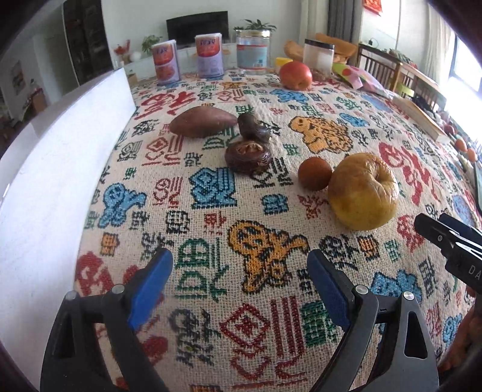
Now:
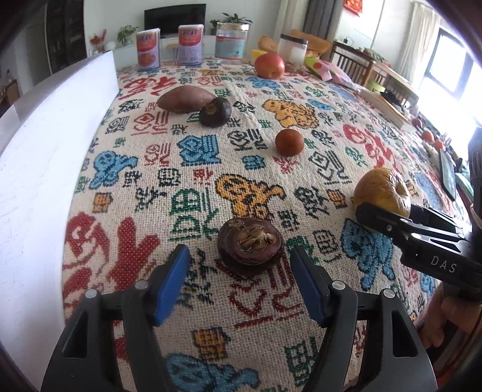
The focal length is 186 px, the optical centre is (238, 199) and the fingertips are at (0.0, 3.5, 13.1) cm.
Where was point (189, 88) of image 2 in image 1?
[204, 110]
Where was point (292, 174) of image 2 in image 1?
[319, 218]
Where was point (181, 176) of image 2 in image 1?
[190, 222]
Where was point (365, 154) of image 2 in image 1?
[403, 181]
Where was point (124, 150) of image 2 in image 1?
[134, 184]
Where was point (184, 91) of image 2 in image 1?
[198, 113]
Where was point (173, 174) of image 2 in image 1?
[182, 218]
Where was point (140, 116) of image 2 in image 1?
[154, 141]
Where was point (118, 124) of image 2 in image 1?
[130, 150]
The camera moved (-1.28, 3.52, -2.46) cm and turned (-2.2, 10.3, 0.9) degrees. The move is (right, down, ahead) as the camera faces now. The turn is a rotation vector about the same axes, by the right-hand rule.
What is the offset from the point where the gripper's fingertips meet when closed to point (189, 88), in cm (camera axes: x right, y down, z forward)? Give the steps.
Same point in image 1: (204, 110)
Lens distortion: too large to triangulate
Depth ≈ 21.0 cm
Right of the camera ≈ -6.5 cm
Down from the camera ≈ -14.7 cm
From the fingertips = (right, down, depth) − fingertips = (-6.5, -14.7, 21.0) − (0.0, 3.5, 13.1) = (-6.5, -18.2, 7.9) cm
Between the fingers? no
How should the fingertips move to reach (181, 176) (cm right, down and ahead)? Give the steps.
Same point in image 1: (190, 222)
Lens distortion: small
Corrected for the turn = (190, 222) rotated by (2.2, -10.3, -0.9) degrees = (153, 217)
Parallax in y = 217 − 176 = 41 px
Pixels from centre = 217 − 199 = 18 px
Depth = (focal length × move down − pixels from centre × move ahead) / parallax = (186 × 3.52 − 18 × (-2.46)) / 41 = (654.72 − (-44.28)) / 41 = 699 / 41 = 17.0 cm
Right of the camera ≈ -5.4 cm
Down from the camera ≈ -2.2 cm
From the fingertips = (right, down, depth) − fingertips = (-5.4, -2.2, 17.0) − (0.0, 3.5, 13.1) = (-5.4, -5.7, 3.9) cm
Between the fingers? no
